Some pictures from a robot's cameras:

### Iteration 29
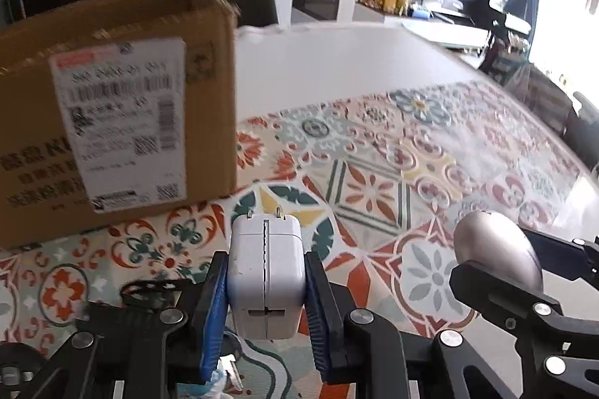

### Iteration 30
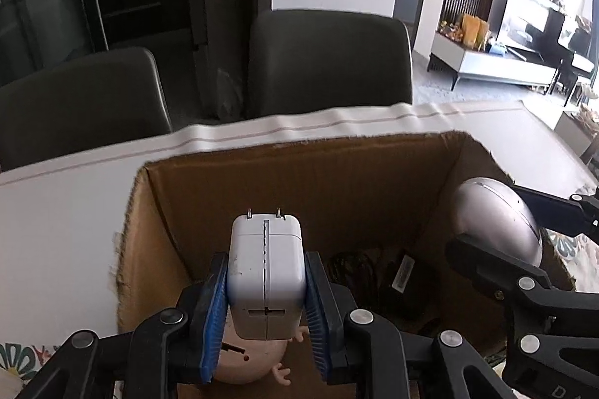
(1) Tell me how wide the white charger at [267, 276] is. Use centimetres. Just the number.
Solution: 2.8
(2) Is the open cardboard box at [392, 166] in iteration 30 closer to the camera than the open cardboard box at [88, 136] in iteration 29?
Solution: No.
